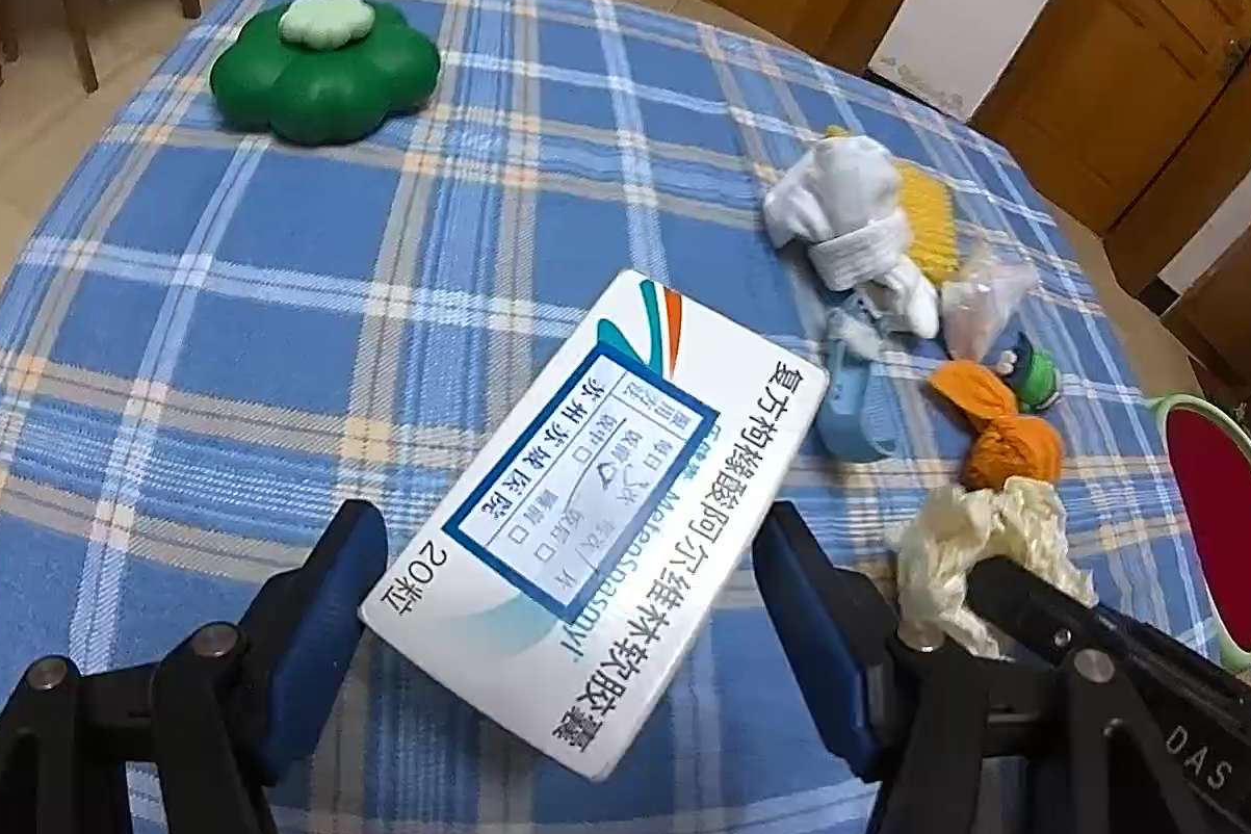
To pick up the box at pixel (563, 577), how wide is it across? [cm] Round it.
Best guess: 5 cm.
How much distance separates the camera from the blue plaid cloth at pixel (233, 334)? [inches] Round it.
Around 7 in.
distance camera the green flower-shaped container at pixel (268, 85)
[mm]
Depth: 207 mm.
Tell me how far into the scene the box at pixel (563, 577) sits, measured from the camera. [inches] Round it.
Roughly 4 in from the viewpoint.
